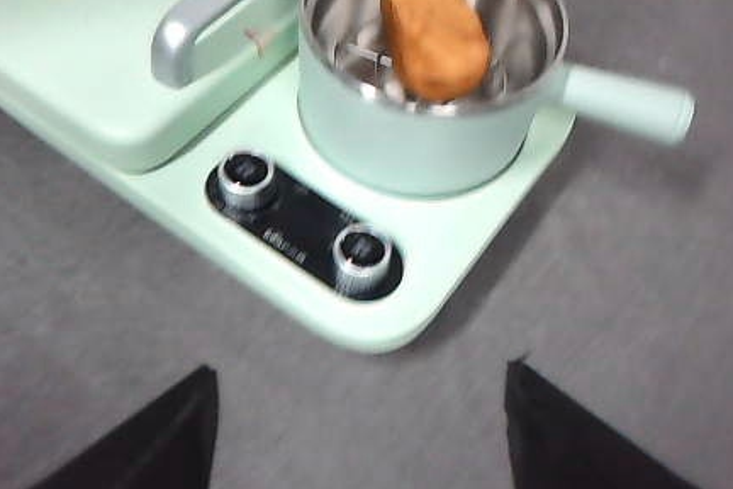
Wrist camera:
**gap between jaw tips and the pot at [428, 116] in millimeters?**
293 millimetres

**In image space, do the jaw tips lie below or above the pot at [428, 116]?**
below

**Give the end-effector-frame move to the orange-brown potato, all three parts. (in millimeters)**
43 millimetres to the right, 7 millimetres up, 337 millimetres forward

